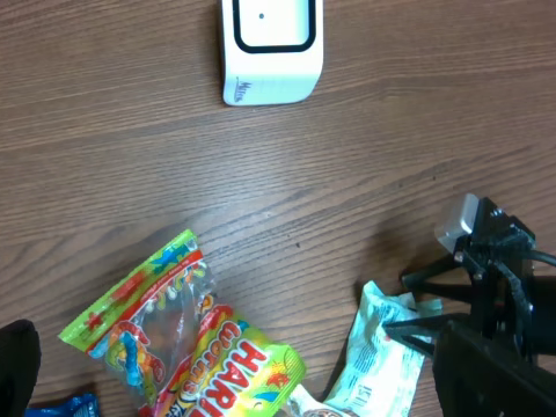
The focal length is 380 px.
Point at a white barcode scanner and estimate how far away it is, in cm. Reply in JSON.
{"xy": [272, 28], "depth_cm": 32.3}
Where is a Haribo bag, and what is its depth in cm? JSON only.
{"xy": [200, 366], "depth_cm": 29.4}
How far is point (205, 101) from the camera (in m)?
0.38
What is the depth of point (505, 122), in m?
0.41
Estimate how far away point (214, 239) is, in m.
0.36
